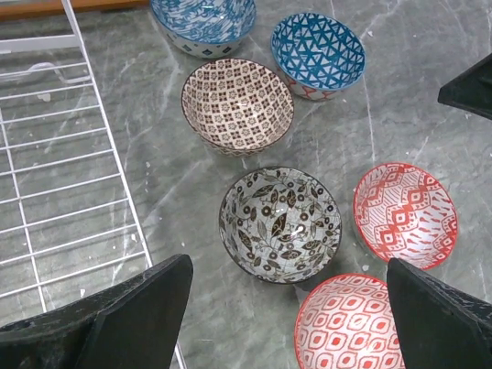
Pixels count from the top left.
which is closer to the gripper fingertips, the red bowl near x=345, y=339 or the diamond-patterned bowl near x=205, y=27? Format: JSON
Answer:
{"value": "red bowl"}
To land on the diamond-patterned bowl near x=205, y=27, should the petal-patterned bowl near x=278, y=215 move up or down on screen? Format: JSON
Answer:
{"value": "up"}
Quick one: is the gripper right or left of the petal-patterned bowl near x=278, y=215 in the frame? Format: JSON
Answer:
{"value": "right"}
Would going 84 millimeters forward take the gripper's fingertips beyond the petal-patterned bowl near x=278, y=215? Format: JSON
Answer:
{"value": false}
